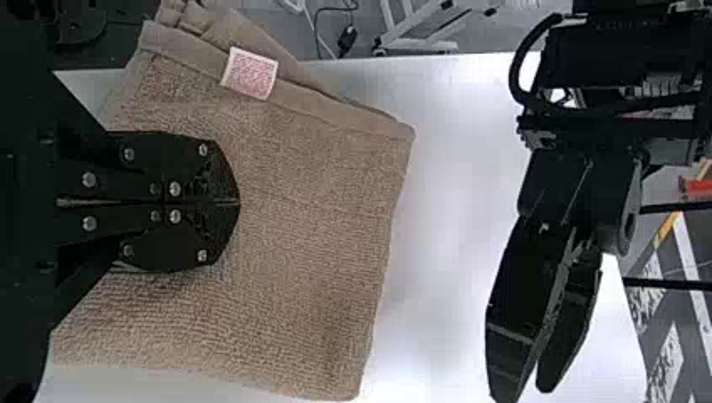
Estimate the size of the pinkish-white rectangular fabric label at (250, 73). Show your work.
Real span ≈ 2.9 cm
Edges: (226, 65), (273, 81)
Span in the image = √((273 - 226)² + (81 - 65)²) = 50 px
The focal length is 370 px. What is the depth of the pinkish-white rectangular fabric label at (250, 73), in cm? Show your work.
Depth = focal length × real span / span in the image = 370 × 2.9 / 50 = 21.5 cm
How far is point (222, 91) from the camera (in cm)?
22.1
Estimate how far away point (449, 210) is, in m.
0.356
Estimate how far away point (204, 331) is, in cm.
18.2
